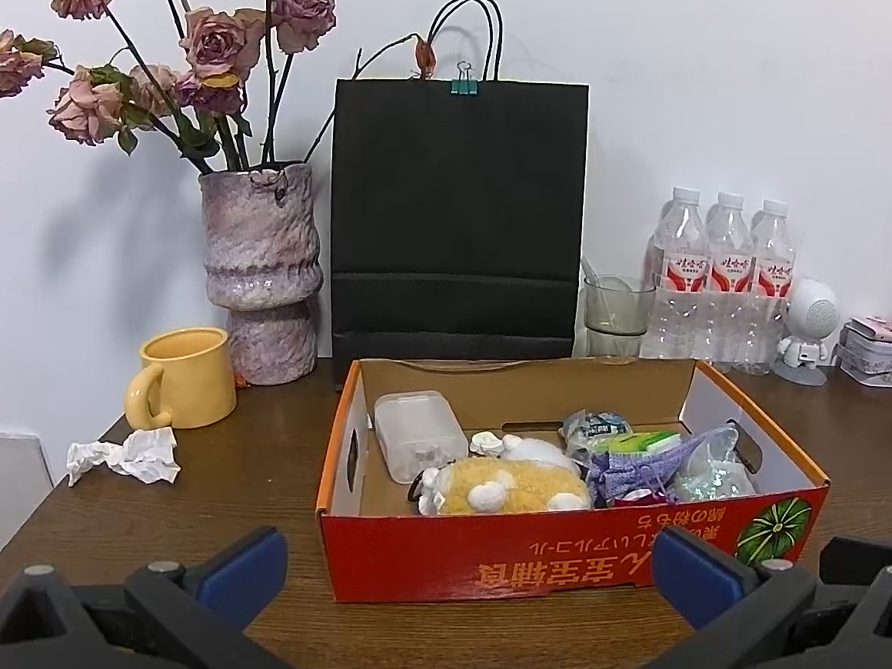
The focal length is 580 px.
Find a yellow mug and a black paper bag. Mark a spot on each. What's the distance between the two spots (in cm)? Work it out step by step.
Yellow mug: pixel (185, 383), depth ~ 50.7 cm
Black paper bag: pixel (458, 195), depth ~ 54.8 cm
Difference across the image ~ 32.3 cm
Depth difference = 54.8 - 50.7 = 4.1 cm
Total distance = sqrt(difference across the image**2 + depth difference**2) = sqrt(32.3**2 + 4.1**2) = 32.6 cm
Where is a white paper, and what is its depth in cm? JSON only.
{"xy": [147, 456], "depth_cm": 45.0}
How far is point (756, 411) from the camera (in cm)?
43.1
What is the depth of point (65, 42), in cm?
52.8
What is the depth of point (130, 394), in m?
0.461
